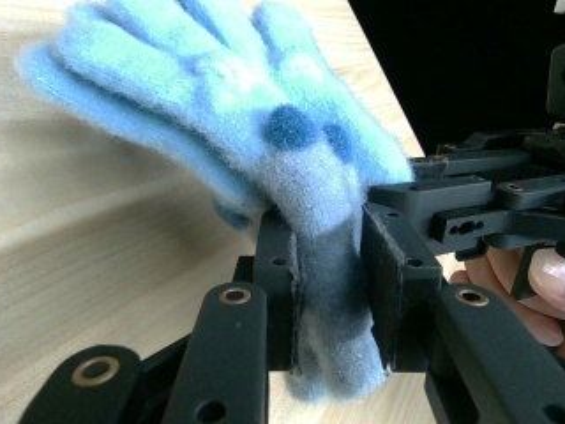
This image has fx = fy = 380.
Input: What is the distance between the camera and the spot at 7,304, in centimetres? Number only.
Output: 10.2
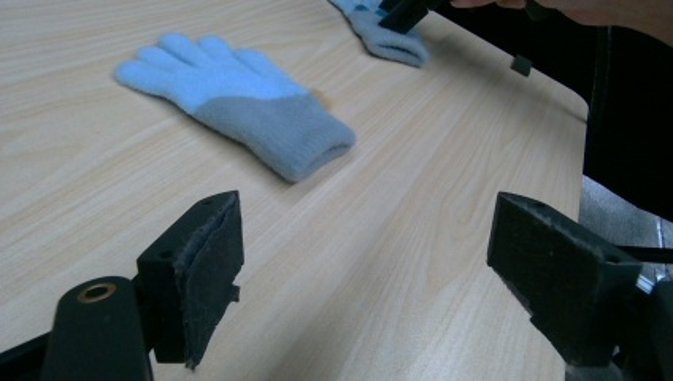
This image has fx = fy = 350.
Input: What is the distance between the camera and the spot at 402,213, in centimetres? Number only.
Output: 18.9
